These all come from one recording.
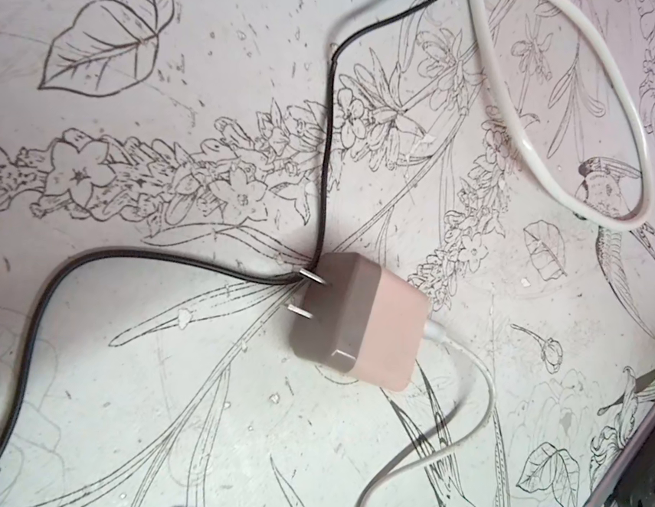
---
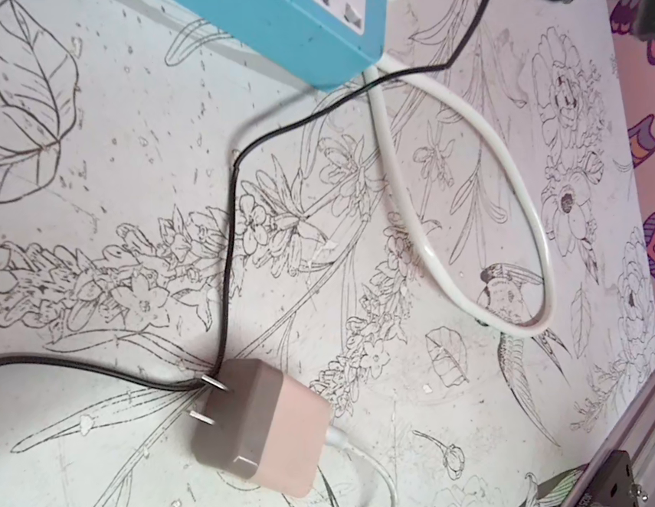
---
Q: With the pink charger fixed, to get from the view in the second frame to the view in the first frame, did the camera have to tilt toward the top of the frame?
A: no
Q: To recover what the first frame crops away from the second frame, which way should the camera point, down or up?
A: up
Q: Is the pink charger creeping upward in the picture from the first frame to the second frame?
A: no
